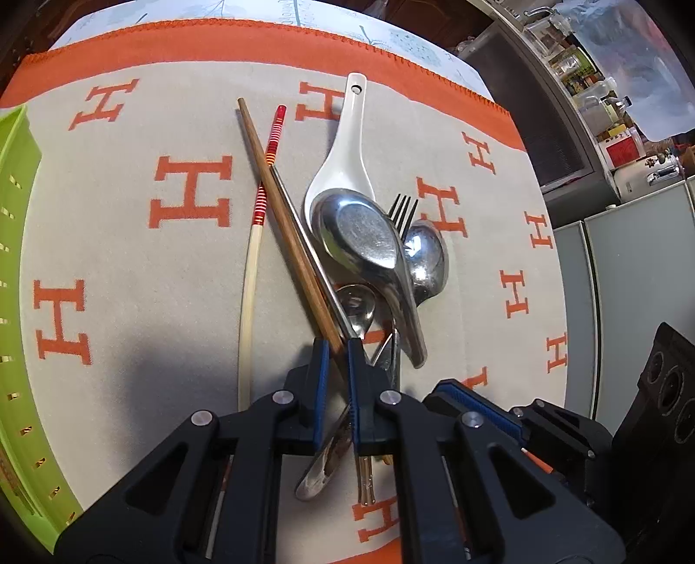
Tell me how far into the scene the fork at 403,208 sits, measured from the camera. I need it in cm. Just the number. 16
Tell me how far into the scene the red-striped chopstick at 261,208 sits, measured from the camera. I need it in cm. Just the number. 14
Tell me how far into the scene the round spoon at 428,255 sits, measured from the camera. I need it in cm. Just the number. 17
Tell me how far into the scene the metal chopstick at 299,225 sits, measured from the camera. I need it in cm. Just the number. 14
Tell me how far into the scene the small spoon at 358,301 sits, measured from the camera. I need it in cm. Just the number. 14
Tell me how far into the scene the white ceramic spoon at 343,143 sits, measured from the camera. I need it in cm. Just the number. 15
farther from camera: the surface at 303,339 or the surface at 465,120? surface at 465,120
